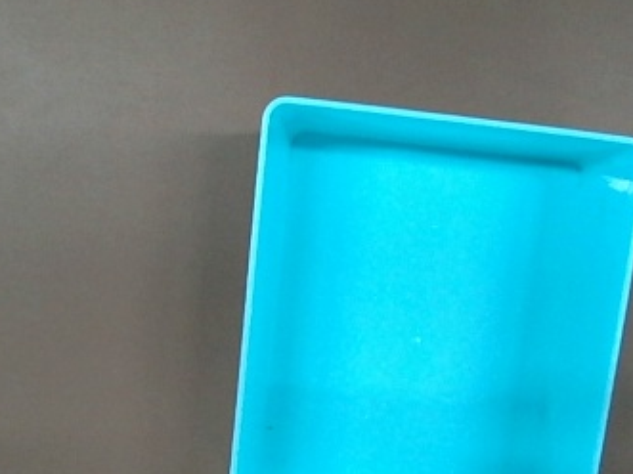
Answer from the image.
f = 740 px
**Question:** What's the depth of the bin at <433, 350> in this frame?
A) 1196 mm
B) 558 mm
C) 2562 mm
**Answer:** B) 558 mm

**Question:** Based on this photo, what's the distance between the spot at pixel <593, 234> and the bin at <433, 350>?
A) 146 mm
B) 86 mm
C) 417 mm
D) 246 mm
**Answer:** A) 146 mm

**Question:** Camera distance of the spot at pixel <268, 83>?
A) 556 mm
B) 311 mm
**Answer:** A) 556 mm

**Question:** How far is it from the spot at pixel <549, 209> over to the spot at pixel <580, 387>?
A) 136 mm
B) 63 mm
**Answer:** A) 136 mm

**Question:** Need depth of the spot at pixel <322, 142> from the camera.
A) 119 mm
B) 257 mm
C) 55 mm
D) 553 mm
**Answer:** D) 553 mm

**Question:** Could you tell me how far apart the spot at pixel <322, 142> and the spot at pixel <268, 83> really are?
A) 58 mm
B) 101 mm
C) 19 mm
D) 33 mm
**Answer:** A) 58 mm

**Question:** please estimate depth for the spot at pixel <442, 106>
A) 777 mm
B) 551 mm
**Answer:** B) 551 mm

